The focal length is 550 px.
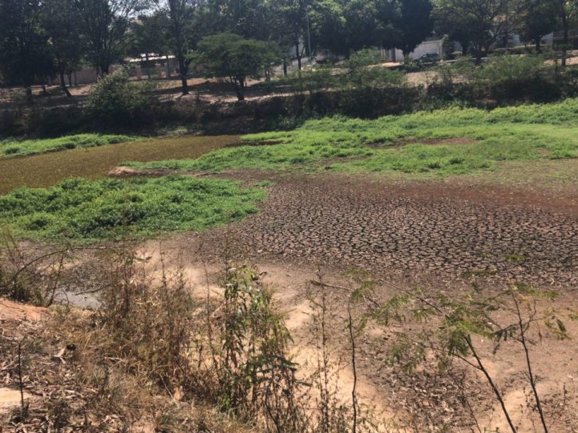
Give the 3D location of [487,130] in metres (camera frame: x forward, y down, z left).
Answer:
(24.47, -3.91, -8.97)

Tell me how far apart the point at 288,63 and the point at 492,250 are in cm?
4326

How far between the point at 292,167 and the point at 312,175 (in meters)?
1.98

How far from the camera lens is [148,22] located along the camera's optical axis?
43606mm

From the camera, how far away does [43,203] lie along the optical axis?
16.2 meters

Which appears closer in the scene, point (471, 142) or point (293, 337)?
point (293, 337)

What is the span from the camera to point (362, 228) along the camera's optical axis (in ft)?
40.8

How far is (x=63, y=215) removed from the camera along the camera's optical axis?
15158 millimetres

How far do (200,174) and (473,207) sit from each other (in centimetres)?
1128

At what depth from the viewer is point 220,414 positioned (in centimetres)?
494

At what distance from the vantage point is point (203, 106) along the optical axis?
38.4 metres

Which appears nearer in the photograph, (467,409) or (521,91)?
(467,409)

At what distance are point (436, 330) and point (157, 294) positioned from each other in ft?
12.3

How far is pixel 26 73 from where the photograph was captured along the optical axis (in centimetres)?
4430

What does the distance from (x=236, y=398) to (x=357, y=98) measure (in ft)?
105

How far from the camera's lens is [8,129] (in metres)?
39.3

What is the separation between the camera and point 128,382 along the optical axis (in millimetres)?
5121

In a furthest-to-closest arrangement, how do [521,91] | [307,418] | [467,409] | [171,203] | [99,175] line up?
1. [521,91]
2. [99,175]
3. [171,203]
4. [467,409]
5. [307,418]

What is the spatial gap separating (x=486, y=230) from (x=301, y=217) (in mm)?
4484

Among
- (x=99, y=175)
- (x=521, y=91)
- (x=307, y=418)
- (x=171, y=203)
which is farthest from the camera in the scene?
(x=521, y=91)

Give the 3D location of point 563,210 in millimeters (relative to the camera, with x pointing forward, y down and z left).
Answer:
(12346, -128, -6262)

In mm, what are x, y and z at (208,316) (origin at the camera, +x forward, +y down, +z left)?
(6066, 1110, 896)
